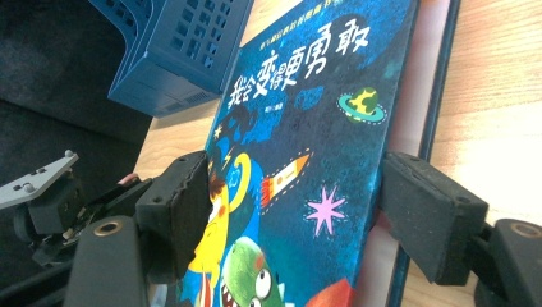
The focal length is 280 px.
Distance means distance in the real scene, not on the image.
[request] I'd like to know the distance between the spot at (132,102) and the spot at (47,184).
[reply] ~0.285 m
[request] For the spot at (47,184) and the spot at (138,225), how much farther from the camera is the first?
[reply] ~0.129 m
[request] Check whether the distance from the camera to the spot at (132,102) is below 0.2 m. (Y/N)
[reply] N
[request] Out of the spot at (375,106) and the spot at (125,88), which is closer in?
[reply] The spot at (375,106)
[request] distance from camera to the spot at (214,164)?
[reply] ~0.239 m
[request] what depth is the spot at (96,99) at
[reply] ~1.085 m
